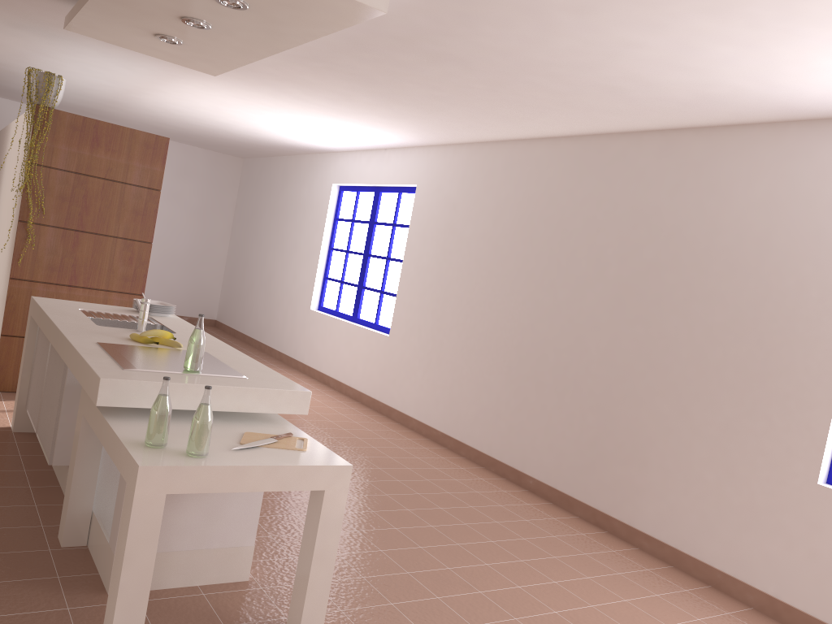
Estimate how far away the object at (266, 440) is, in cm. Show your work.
Opposite edges: (233, 450), (292, 433)
Actual size: about 22.4 cm
Size in pixels = sqrt((292 - 233)^2 + (450 - 433)^2) = 61 px
Focal length: about 720 px
Distance from the camera = focal length * actual size / size in pixels = 720 * 22.4 / 61 = 264.4 cm
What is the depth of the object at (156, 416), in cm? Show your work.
Opposite edges: (167, 376), (155, 447)
Actual size: about 23.8 cm
Size in pixels = sqrt((167 - 155)^2 + (447 - 376)^2) = 72 px
Distance from the camera = focal length * actual size / size in pixels = 720 * 23.8 / 72 = 238.0 cm
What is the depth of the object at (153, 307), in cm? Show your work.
Opposite edges: (133, 304), (175, 308)
Actual size: about 26.9 cm
Size in pixels = sqrt((175 - 133)^2 + (308 - 304)^2) = 42 px
Distance from the camera = focal length * actual size / size in pixels = 720 * 26.9 / 42 = 461.1 cm
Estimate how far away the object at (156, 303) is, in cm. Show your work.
Opposite edges: (133, 303), (175, 305)
Actual size: about 26.4 cm
Size in pixels = sqrt((175 - 133)^2 + (305 - 303)^2) = 42 px
Distance from the camera = focal length * actual size / size in pixels = 720 * 26.4 / 42 = 452.6 cm
